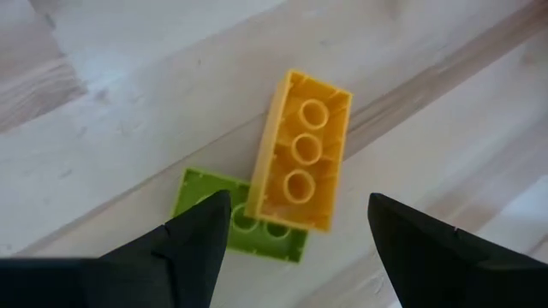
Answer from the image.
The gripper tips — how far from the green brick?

34 millimetres

